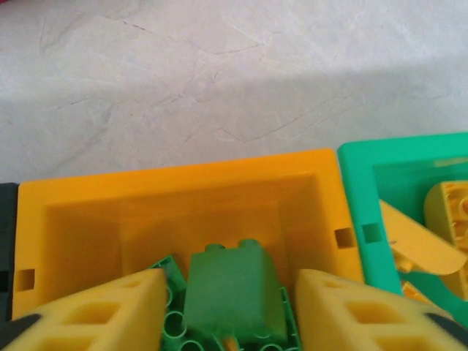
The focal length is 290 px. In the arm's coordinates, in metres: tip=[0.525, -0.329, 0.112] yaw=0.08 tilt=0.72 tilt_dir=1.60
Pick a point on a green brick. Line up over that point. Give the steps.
Green brick: at (234, 281)
Spot straight below the gripper: (228, 277)
Error right in the image ≈ 0.003 m
Error up in the image ≈ -0.001 m
Image right, in the arm's axes = (cos(yaw), sin(yaw)) = (cos(0.08), sin(0.08)) = (0.997, 0.080)
Image up, in the arm's axes = (-sin(yaw), cos(yaw)) = (-0.080, 0.997)
Move = error right · image right + error up · image up = 0.003 · (0.997, 0.080) + (-0.001) · (-0.080, 0.997) = (0.003, -0.001) m
New position = tip + move = (0.525, -0.329) + (0.003, -0.001) = (0.528, -0.330) m
Length of the move = √(0.003² + (-0.001)²) = 0.003 m
Already lined up (within 0.02 m)? 0.003 < 0.02, so yes
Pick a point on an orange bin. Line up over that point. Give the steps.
Orange bin: at (183, 179)
Spot straight below the gripper: (228, 277)
Error right in the image ≈ -0.018 m
Error up in the image ≈ 0.037 m
Image right, in the arm's axes = (cos(yaw), sin(yaw)) = (cos(0.08), sin(0.08)) = (0.997, 0.080)
Image up, in the arm's axes = (-sin(yaw), cos(yaw)) = (-0.080, 0.997)
Move = error right · image right + error up · image up = -0.018 · (0.997, 0.080) + 0.037 · (-0.080, 0.997) = (-0.021, 0.035) m
New position = tip + move = (0.525, -0.329) + (-0.021, 0.035) = (0.504, -0.294) m
Length of the move = √((-0.021)² + 0.035²) = 0.041 m
Already lined up (within 0.02 m)? 0.041 ≥ 0.02, so no
